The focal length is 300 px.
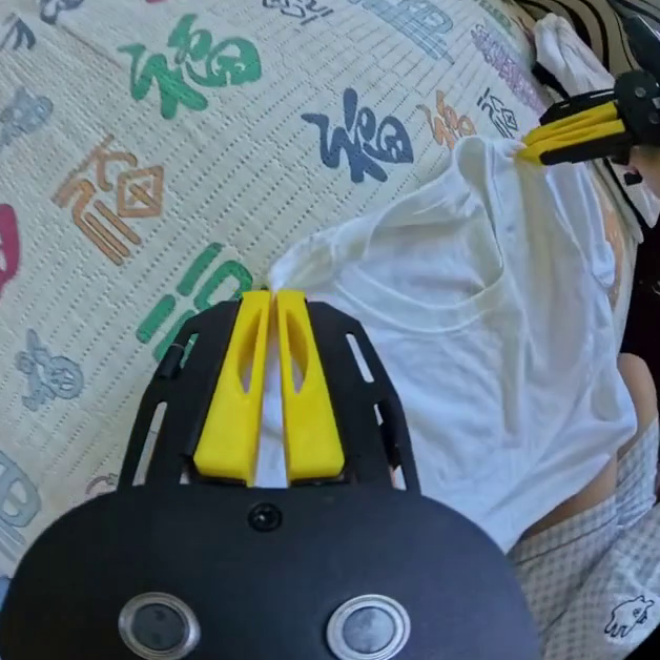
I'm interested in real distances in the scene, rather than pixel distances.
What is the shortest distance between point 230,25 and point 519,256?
336 millimetres

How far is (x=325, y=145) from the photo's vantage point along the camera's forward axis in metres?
0.181

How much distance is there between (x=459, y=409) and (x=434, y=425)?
3.0 centimetres

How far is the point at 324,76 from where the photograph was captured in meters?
0.177

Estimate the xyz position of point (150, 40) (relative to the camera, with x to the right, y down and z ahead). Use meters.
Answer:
(-0.132, -0.227, 0.128)

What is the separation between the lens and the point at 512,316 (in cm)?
25.5

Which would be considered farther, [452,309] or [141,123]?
[452,309]

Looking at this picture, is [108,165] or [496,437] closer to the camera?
[108,165]

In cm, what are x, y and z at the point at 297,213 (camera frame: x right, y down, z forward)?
(-1.9, -7.5, 18.1)

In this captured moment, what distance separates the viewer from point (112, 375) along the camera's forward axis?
155 mm

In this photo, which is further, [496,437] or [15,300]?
[496,437]

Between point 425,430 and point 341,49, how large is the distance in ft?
1.073

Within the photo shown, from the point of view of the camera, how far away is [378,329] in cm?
21.2

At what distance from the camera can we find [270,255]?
179mm

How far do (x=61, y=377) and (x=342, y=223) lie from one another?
22.1cm

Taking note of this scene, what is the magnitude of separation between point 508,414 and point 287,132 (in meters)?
0.320

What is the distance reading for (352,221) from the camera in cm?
19.2

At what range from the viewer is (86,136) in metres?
0.128

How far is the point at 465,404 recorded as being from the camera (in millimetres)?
248

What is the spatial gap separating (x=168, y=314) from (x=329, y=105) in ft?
0.624

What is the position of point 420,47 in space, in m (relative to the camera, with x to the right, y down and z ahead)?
(0.112, -0.280, 0.210)
